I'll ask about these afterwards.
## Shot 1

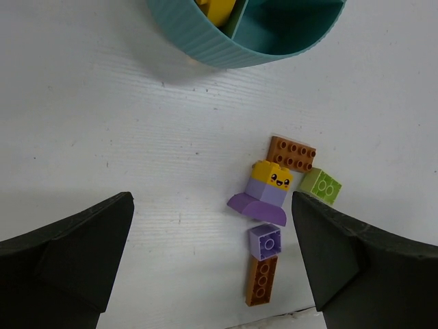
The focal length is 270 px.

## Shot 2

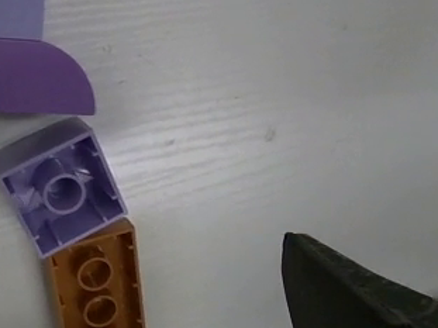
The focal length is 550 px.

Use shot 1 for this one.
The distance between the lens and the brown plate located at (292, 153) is 12.4 inches.
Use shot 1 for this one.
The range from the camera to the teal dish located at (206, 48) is 7.5 inches.
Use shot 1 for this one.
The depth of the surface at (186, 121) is 10.3 inches.
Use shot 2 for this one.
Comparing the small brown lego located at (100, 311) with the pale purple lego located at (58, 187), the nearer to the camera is the pale purple lego.
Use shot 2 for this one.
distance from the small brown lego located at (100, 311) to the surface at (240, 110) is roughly 3.6 inches
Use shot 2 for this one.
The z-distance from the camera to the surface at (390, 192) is 10.4 inches.
